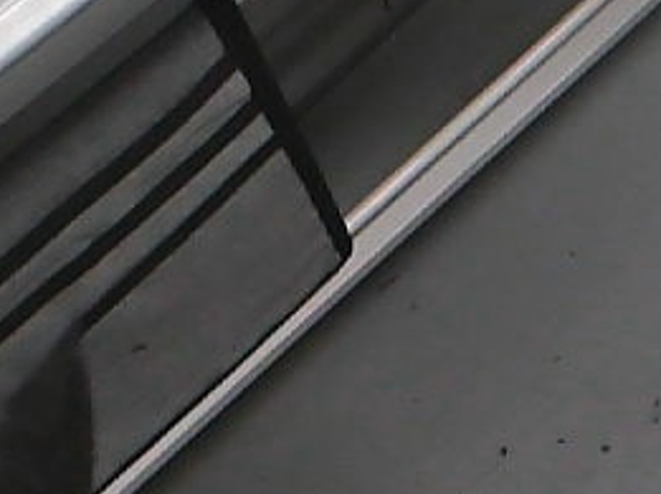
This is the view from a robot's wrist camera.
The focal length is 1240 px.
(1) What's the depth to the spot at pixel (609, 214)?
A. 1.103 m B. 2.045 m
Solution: A. 1.103 m
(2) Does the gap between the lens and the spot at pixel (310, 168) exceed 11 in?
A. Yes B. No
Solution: A. Yes
